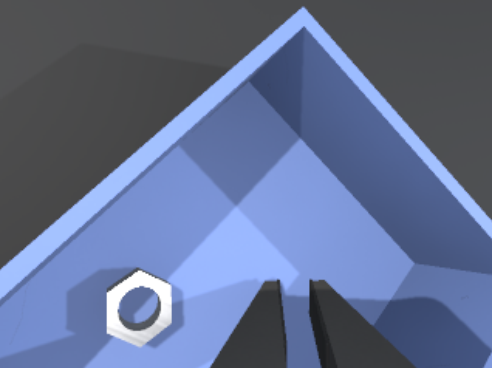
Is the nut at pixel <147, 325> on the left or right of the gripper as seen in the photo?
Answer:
To bring the tool in line with the nut at pixel <147, 325>, nudge it left.
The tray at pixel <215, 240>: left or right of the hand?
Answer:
Horizontally, the tray at pixel <215, 240> is offset from the gripper to the left.
